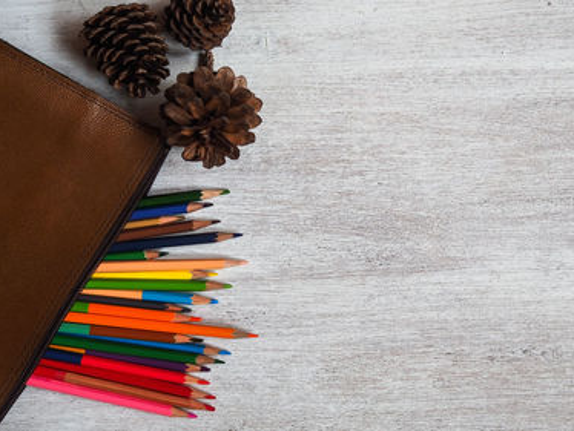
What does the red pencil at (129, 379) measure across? 7 mm.
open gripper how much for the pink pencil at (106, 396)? 8 mm.
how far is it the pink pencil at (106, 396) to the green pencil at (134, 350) 38 mm.
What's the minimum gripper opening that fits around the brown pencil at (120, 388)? 7 mm.
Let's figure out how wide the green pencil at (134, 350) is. 7 mm.
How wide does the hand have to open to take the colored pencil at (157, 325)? 7 mm.
